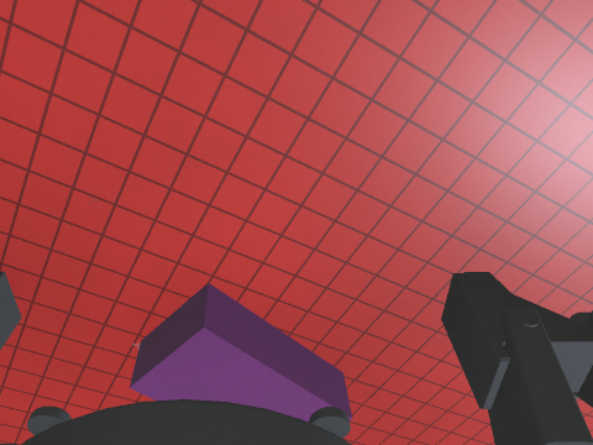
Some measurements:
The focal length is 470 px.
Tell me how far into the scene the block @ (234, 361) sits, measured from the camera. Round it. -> I'd estimate 11 cm.
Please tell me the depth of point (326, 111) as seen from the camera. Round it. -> Roughly 9 cm.
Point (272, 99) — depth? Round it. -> Looks like 9 cm.
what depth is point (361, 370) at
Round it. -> Estimated at 14 cm.
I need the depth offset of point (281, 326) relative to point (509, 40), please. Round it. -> Around 4 cm, I think.
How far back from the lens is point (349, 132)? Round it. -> It's about 10 cm away.
